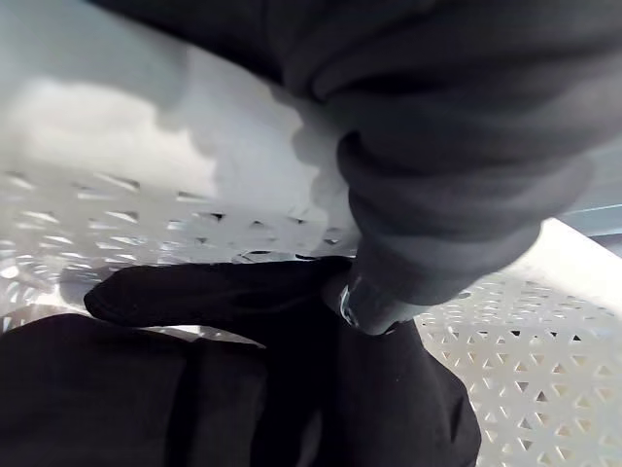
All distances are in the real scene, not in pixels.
Between the point at (289, 287) and the point at (358, 140), what's the distance?
Answer:
0.065 metres
Judging from the image, how far is the point at (294, 171) from the point at (486, 327)?
Answer:
0.185 metres
How much distance separates the camera from the point at (107, 284)?
Answer:
0.144 metres
More than 0.028 metres between the camera and the point at (296, 80)? Reply YES or NO.
Answer:
YES
i need the depth for the point at (289, 287)
Answer:
0.112 metres
Guess how far the point at (294, 171) is from the lens.
Answer:
0.071 metres
